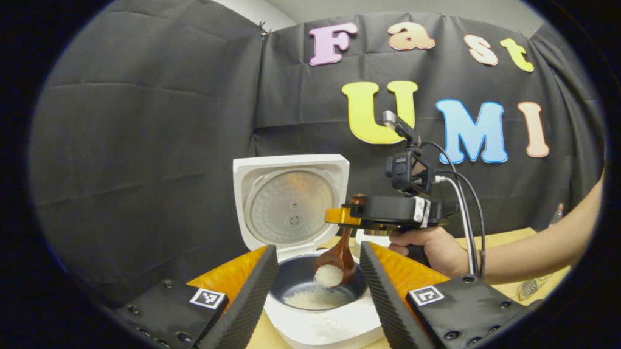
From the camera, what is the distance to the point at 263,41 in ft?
3.248

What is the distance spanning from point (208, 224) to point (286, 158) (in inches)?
27.44

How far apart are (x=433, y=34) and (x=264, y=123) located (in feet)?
3.619

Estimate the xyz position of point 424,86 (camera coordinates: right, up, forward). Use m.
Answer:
(0.519, 0.447, 0.687)

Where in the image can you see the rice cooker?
(320, 329)

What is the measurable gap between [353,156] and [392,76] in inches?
18.90

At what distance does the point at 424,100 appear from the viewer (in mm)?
699

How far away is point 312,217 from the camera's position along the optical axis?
46.6cm

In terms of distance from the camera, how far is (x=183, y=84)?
645mm

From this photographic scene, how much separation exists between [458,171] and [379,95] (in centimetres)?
52.8

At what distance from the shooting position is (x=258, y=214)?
0.389 meters

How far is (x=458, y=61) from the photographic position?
1.870 feet

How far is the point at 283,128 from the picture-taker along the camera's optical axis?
38.19 inches

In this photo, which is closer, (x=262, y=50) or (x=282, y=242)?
(x=282, y=242)

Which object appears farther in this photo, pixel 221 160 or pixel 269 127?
pixel 269 127

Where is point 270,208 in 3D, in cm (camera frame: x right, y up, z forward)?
(-8.4, -8.1, 39.7)

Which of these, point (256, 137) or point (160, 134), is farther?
point (256, 137)

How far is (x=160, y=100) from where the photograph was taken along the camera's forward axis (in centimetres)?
56.9
